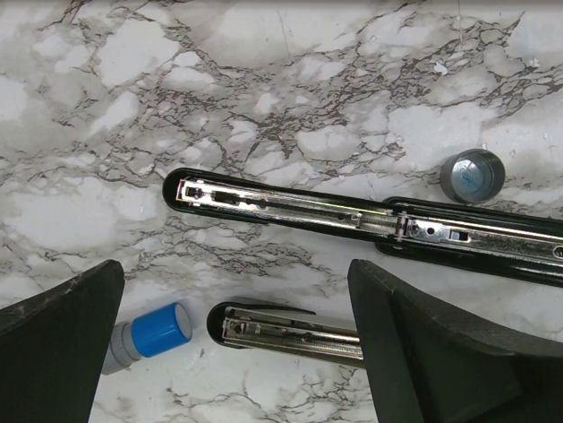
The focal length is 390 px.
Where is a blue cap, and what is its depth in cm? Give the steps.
Location: (161, 329)
Edge pixels: (133, 341), (189, 319)
Size in pixels = sqrt((189 - 133)^2 + (341 - 319)^2) = 60 px
Real size ≈ 3.7 cm
Distance = focal length * real size / size in pixels = 390 * 3.7 / 60 = 24.1 cm
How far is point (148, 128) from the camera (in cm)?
26.4
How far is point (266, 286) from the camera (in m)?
0.258
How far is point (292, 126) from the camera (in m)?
0.253
